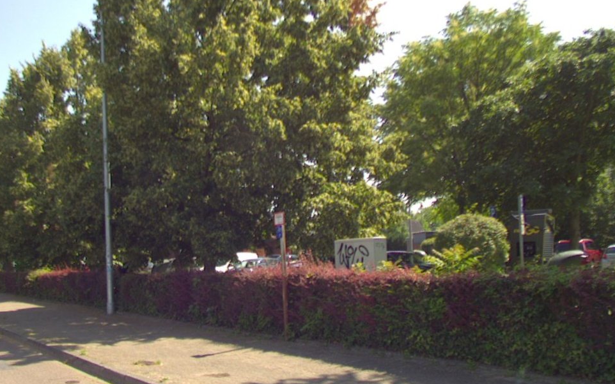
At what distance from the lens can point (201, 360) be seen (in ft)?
28.9

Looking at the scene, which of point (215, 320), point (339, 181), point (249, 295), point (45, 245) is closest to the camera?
point (249, 295)

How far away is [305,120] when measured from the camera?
13.6 m

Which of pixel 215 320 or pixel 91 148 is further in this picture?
pixel 91 148

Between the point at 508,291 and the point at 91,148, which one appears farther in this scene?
the point at 91,148

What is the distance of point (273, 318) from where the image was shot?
10.5m

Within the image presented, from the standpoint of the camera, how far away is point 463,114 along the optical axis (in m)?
27.7

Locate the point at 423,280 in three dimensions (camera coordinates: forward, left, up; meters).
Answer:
(8.47, -1.45, -1.12)

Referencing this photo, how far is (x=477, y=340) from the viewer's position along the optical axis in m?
7.76

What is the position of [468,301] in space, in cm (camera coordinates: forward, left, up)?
(781, -185, -126)

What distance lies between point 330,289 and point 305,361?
4.49 feet

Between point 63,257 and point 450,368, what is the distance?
2222 cm

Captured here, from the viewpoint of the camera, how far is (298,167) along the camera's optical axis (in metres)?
14.8

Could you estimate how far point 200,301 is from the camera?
12329mm

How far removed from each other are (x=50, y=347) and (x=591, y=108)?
1771 centimetres

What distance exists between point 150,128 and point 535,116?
13691mm

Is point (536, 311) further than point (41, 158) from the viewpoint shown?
No

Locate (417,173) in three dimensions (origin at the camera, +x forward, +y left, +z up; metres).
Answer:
(24.66, -3.94, 0.61)

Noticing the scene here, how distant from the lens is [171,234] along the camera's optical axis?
15666 millimetres

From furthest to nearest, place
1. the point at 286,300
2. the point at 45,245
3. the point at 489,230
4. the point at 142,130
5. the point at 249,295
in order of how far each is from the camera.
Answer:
the point at 45,245
the point at 489,230
the point at 142,130
the point at 249,295
the point at 286,300

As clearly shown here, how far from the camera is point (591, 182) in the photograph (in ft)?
77.2

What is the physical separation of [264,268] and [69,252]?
15.3 meters

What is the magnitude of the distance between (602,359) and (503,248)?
8696 millimetres
